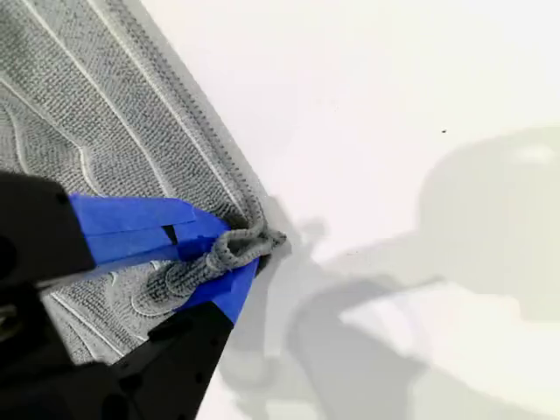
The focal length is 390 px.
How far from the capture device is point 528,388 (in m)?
0.15

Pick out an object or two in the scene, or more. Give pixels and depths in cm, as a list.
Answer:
- table (394, 87): 12.7 cm
- towel (79, 106): 15.2 cm

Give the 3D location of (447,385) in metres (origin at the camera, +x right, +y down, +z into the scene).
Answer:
(0.065, 0.069, 0.156)

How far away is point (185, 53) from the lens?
0.15 meters

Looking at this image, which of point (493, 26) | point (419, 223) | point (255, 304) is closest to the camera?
point (493, 26)

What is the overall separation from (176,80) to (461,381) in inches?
6.23

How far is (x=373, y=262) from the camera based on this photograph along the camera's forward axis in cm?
14.9

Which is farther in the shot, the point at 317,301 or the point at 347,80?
the point at 317,301

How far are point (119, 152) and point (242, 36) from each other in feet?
0.21

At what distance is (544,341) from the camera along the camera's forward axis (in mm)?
138

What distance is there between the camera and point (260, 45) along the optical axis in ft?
0.45

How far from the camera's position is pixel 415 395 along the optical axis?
0.16 meters

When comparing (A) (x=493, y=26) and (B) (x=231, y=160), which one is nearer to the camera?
(A) (x=493, y=26)

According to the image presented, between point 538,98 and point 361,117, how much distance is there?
0.05m

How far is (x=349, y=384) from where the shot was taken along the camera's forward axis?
0.17m

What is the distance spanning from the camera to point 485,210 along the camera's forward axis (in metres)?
0.13

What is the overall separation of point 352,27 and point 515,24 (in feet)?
0.15

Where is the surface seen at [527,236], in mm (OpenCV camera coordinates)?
(79, 9, 129)
